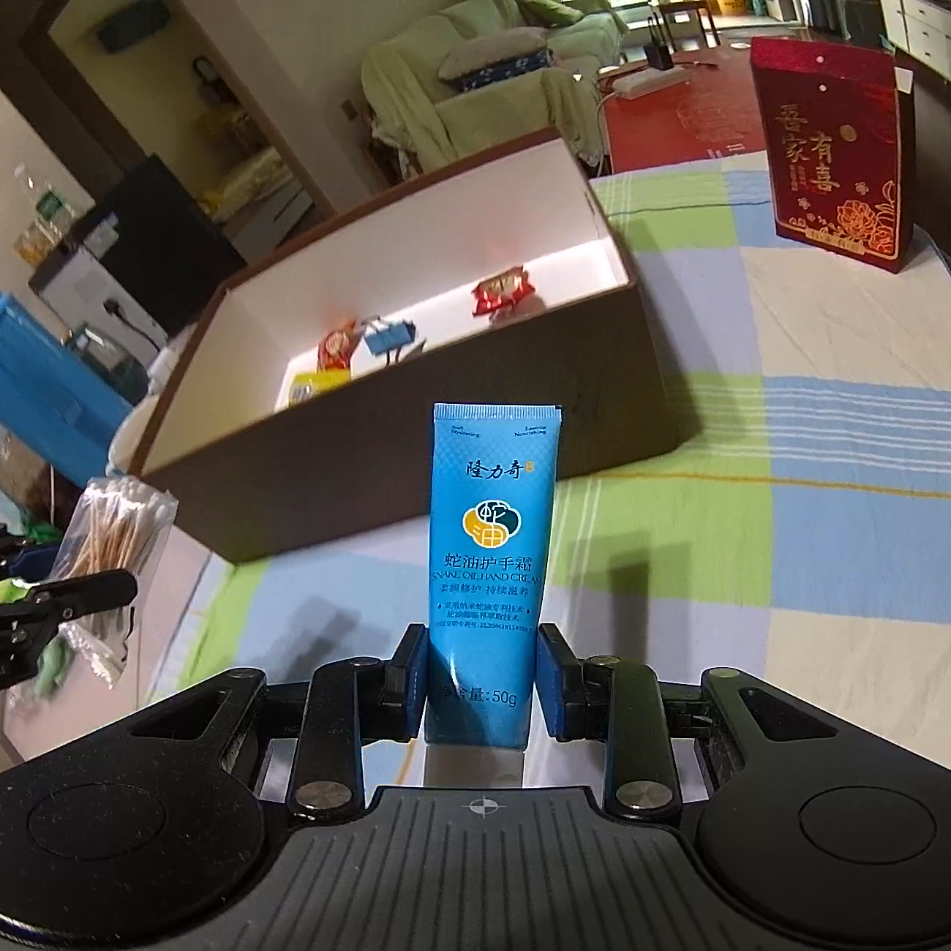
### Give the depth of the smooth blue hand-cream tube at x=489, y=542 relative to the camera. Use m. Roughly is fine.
0.14m.

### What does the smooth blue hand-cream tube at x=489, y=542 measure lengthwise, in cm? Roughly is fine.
9cm.

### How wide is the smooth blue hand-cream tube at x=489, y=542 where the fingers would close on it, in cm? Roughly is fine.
3cm.

